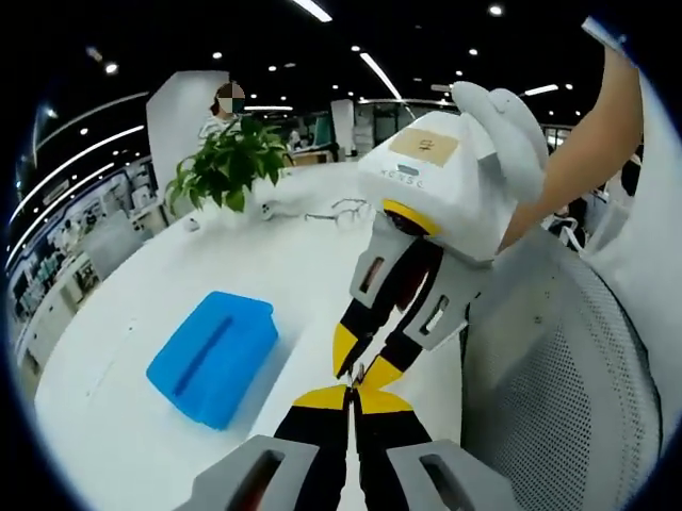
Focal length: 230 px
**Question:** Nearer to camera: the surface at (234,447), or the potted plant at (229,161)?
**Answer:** the surface at (234,447)

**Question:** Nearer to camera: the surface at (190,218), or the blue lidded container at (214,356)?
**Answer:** the blue lidded container at (214,356)

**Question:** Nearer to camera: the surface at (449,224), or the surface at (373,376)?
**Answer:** the surface at (449,224)

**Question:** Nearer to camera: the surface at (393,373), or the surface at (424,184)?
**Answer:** the surface at (424,184)

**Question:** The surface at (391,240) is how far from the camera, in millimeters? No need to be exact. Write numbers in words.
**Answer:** one hundred forty-three millimetres

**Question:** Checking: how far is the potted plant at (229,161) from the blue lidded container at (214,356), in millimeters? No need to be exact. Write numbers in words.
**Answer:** four hundred fifty-seven millimetres

